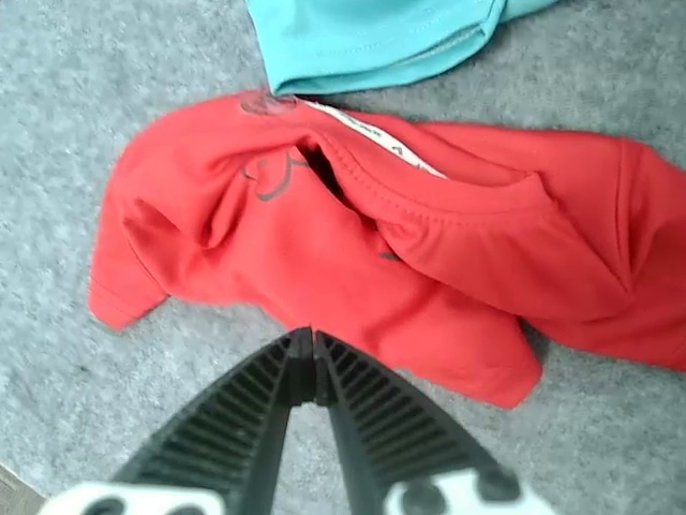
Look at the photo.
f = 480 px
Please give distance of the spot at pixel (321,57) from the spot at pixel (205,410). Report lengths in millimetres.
171 millimetres
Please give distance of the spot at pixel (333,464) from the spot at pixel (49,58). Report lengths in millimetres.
263 millimetres
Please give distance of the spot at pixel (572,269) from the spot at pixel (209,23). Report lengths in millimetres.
209 millimetres
